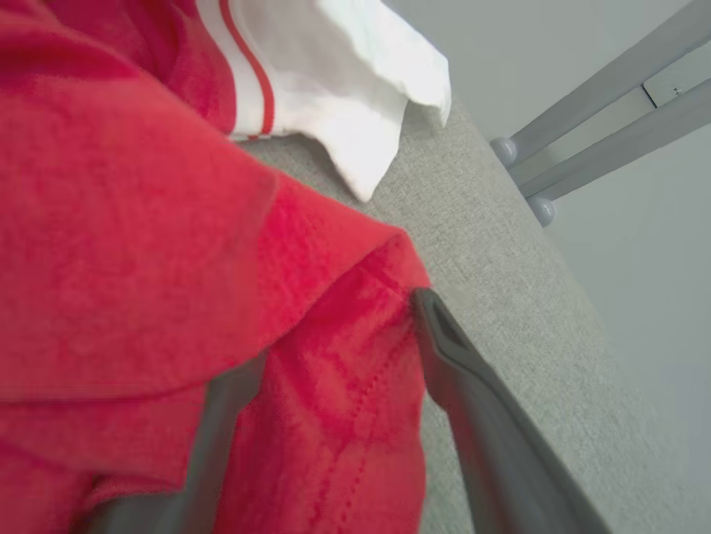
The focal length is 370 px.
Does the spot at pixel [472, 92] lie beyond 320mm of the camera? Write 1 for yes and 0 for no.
1
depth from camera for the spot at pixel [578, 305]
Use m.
0.22m
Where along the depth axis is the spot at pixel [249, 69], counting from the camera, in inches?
5in
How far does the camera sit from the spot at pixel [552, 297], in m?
0.21m
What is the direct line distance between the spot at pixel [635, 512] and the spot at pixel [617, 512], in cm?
2cm
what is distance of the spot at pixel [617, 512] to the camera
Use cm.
18cm
